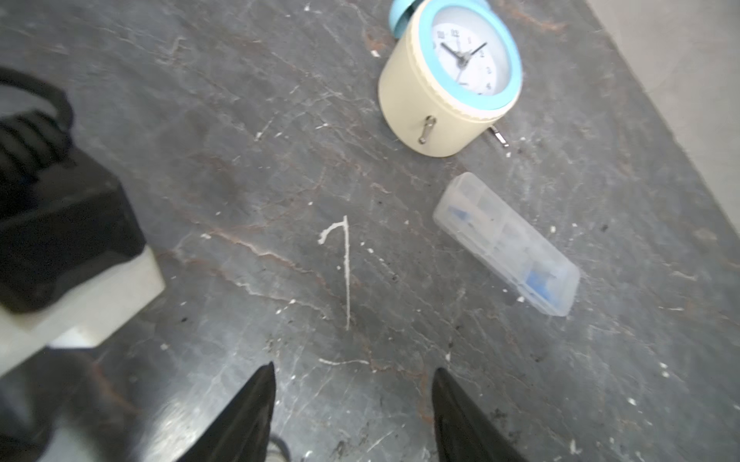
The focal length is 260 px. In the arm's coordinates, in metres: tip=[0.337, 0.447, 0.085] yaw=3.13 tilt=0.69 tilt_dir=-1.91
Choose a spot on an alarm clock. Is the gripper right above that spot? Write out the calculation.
Alarm clock: at (440, 100)
Spot straight below the gripper: (321, 337)
Error right in the picture ≈ 0.061 m
Error up in the picture ≈ 0.129 m
Picture right, in the arm's axes = (cos(yaw), sin(yaw)) = (cos(3.13), sin(3.13)) = (-1.000, 0.012)
Picture up, in the arm's axes = (-sin(yaw), cos(yaw)) = (-0.012, -1.000)
Move = error right × picture right + error up × picture up = 0.061 × (-1.000, 0.012) + 0.129 × (-0.012, -1.000) = (-0.063, -0.128) m
Goal = tip + move = (0.337, 0.447) + (-0.063, -0.128) = (0.274, 0.319) m
Length of the move = √((-0.063)² + (-0.128)²) = 0.143 m
Lined up (within 0.02 m)? 0.143 ≥ 0.02, so no
